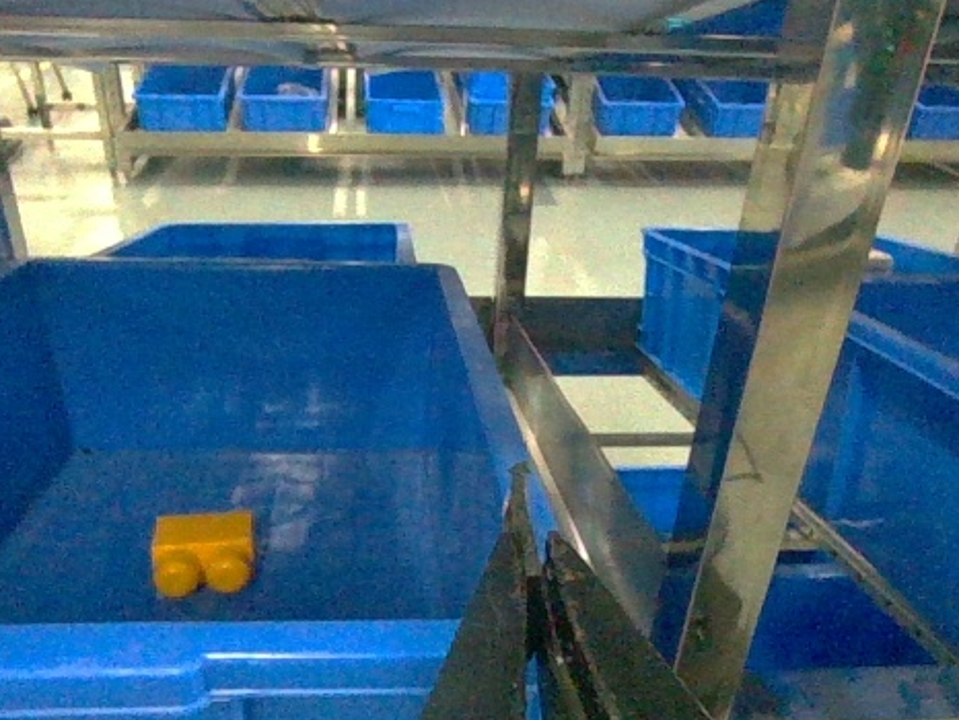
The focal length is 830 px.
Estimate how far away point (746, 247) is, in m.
0.33
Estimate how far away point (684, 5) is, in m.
0.36
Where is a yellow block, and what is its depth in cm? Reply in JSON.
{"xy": [198, 548], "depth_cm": 53.1}
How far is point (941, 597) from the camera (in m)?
0.52
